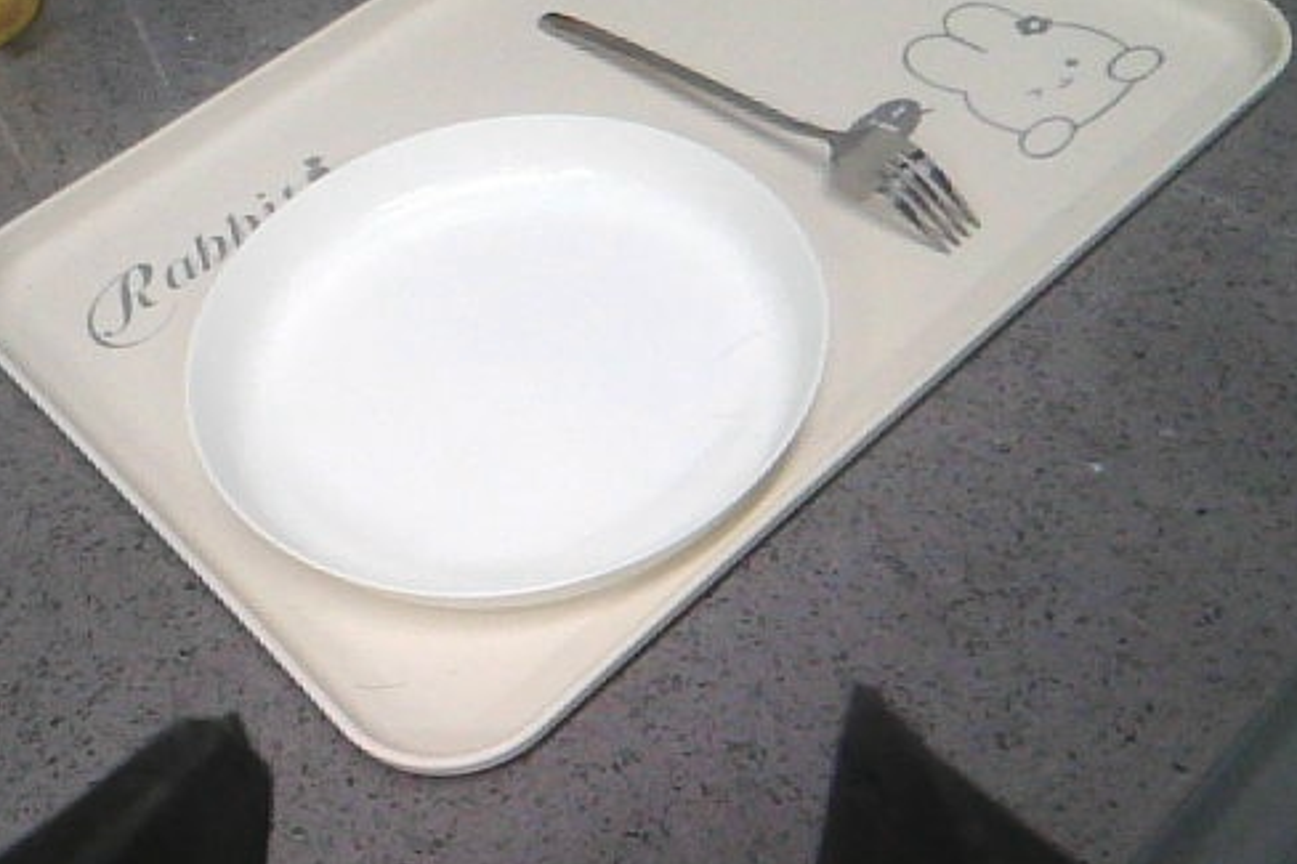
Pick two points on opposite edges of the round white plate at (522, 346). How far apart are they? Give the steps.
Real size ≈ 18.0 cm
Edges: (190, 360), (822, 360)
Size in the image = 822 - 190 = 632 px
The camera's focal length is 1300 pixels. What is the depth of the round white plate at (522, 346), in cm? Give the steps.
Depth = focal length · real size / size in the image = 1300 · 18.0 / 632 = 37.0 cm
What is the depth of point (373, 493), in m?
0.362
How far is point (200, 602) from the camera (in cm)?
35.4
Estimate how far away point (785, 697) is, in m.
0.316
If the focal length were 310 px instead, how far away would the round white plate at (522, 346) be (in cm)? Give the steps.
Depth = focal length · real size / size in the image = 310 · 18.0 / 632 = 8.8 cm
